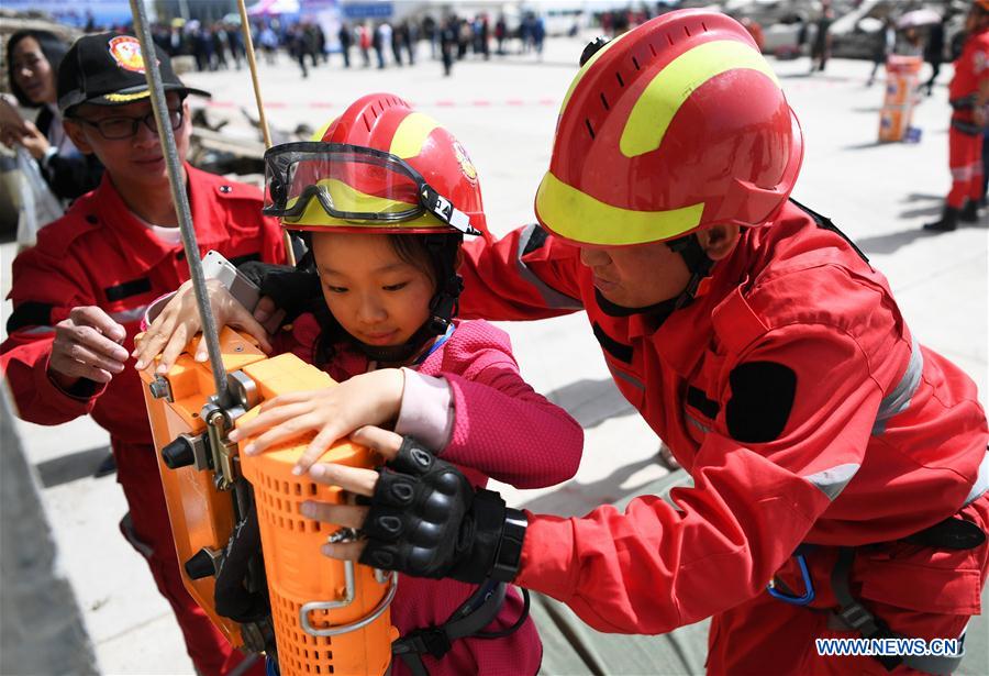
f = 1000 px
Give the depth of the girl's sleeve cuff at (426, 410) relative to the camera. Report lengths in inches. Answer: 33.6 inches
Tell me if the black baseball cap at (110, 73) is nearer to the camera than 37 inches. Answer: No
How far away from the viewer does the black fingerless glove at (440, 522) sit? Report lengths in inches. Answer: 32.2 inches
